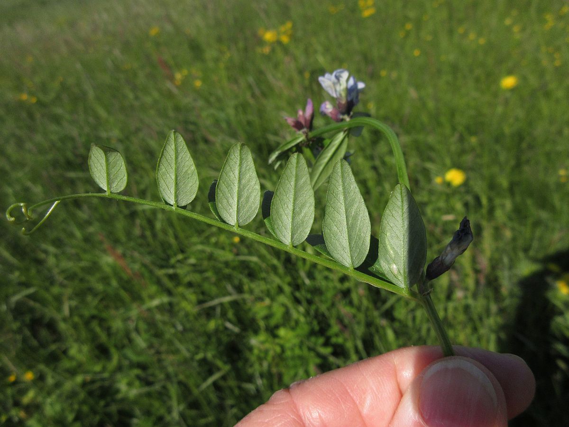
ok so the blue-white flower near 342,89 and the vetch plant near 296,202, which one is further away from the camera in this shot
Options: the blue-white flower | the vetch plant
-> the blue-white flower
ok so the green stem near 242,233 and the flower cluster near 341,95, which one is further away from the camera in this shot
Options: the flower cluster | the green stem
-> the flower cluster
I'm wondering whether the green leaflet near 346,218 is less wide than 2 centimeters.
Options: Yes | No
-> Yes
